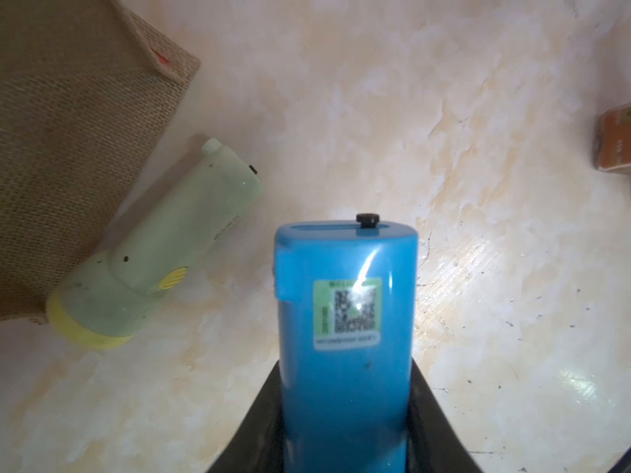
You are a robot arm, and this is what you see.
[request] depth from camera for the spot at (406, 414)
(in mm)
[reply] About 71 millimeters
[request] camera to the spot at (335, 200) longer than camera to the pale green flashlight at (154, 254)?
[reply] Yep
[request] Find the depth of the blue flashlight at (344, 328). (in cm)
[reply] About 6 centimeters
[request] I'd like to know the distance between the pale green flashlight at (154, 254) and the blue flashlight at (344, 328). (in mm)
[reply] About 126 millimeters
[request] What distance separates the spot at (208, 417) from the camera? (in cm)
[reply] About 19 centimeters
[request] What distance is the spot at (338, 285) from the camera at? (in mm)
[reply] About 61 millimeters
